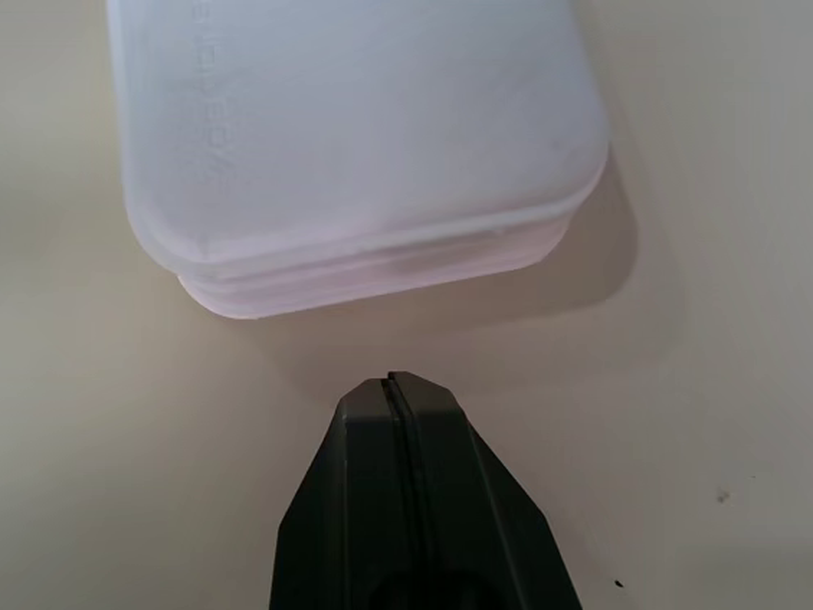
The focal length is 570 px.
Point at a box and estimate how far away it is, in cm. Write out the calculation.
Location: (353, 130)
Opposite edges: (121, 159), (606, 159)
Size in pixels = 606 - 121 = 485 px
Physical size ≈ 8.5 cm
Distance from the camera = focal length · physical size / size in pixels = 570 · 8.5 / 485 = 10.0 cm
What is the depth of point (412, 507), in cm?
6.2
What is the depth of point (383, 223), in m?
0.10
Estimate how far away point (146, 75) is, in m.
0.10
